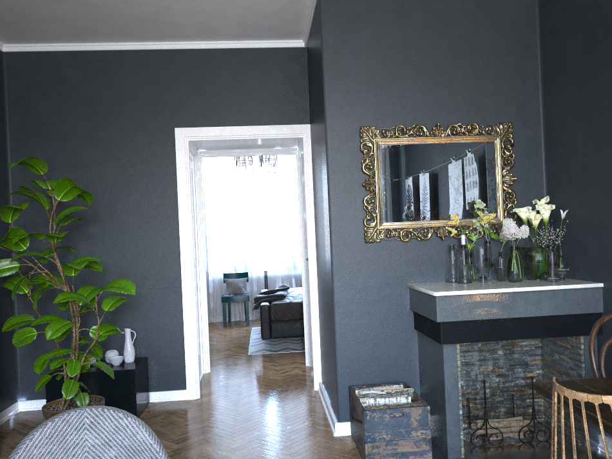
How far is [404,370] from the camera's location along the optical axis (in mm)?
3793

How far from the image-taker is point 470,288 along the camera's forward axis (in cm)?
334

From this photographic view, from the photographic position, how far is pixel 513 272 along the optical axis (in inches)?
139

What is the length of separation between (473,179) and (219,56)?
95.1 inches

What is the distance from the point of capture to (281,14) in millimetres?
4332

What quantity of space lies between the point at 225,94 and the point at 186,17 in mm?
746

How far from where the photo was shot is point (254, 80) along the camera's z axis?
4.89 metres

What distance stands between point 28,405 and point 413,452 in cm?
325

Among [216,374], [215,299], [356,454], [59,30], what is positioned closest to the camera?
[356,454]

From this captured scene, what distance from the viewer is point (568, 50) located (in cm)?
355

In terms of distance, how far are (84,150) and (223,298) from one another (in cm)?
434

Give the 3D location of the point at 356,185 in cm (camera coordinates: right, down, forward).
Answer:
(34, -29, 379)

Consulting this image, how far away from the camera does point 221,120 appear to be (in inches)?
192

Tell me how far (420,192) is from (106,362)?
9.15ft

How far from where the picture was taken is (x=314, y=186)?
4.78 metres

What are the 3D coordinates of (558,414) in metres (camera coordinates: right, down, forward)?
(1.62, 1.18, 3.62)

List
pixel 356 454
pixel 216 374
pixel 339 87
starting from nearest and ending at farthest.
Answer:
pixel 356 454, pixel 339 87, pixel 216 374

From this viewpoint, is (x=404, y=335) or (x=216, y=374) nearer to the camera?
(x=404, y=335)

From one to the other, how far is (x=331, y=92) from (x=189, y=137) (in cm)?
155

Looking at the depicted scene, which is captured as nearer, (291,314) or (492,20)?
(492,20)

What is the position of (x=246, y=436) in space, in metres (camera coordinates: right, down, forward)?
(-0.40, 1.38, 3.79)

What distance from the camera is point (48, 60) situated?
15.7 ft

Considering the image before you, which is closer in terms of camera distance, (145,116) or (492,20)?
(492,20)
